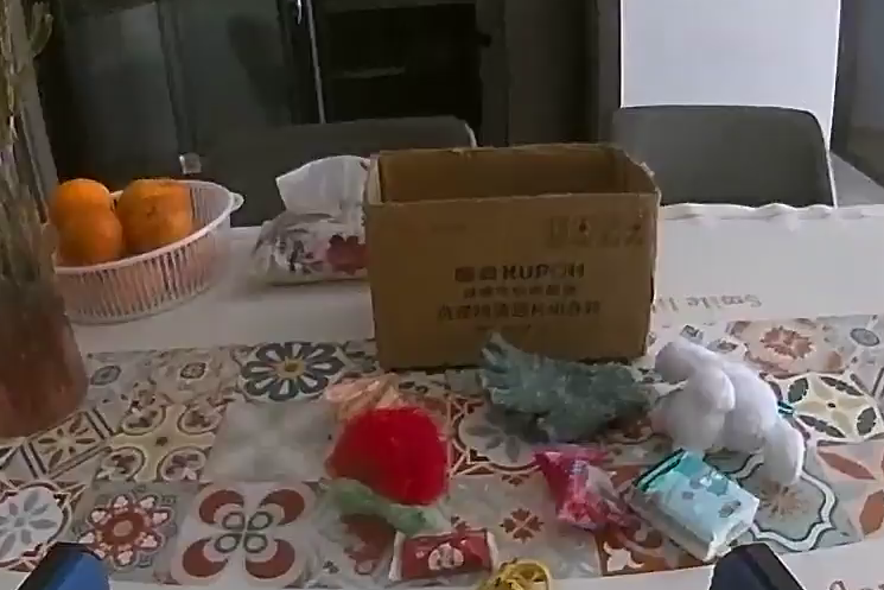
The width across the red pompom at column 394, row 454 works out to 0.07 meters.
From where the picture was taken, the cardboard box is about 0.55 meters away.
